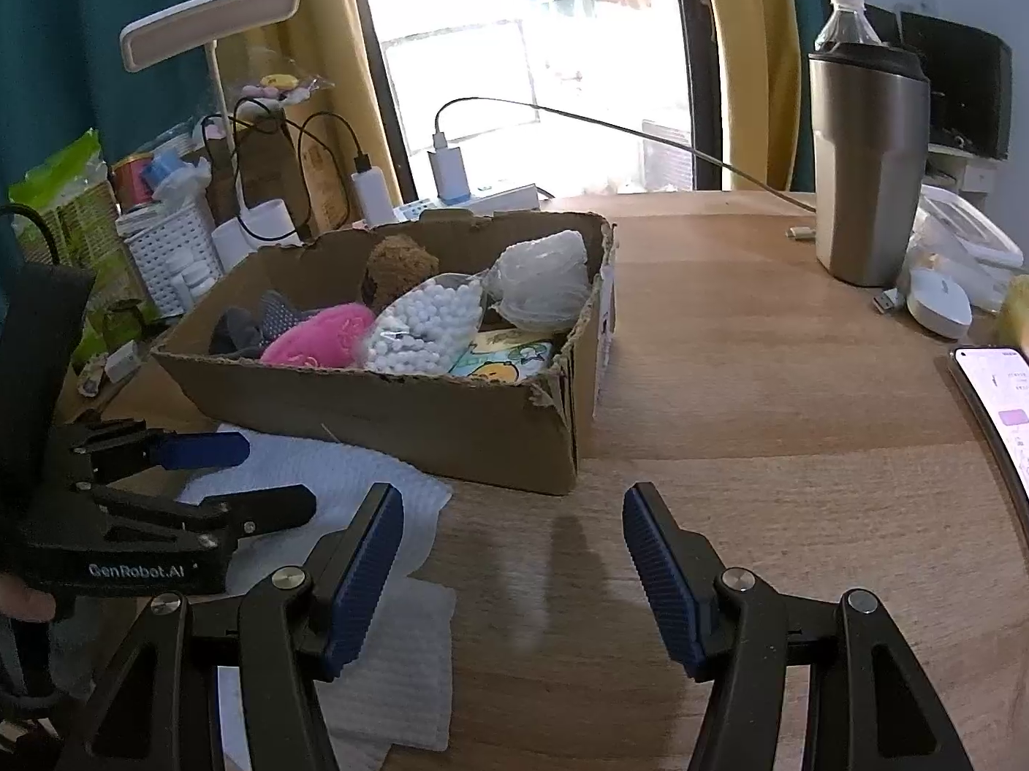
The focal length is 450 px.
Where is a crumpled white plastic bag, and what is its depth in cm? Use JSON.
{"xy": [541, 278], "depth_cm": 17.9}
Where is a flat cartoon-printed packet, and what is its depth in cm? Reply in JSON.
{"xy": [505, 358], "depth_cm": 19.6}
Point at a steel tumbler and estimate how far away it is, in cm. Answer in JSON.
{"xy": [870, 165], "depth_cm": 18.7}
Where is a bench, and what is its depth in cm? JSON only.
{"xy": [775, 420], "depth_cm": 17.9}
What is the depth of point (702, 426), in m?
0.186
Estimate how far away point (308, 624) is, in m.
0.066
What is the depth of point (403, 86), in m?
1.707
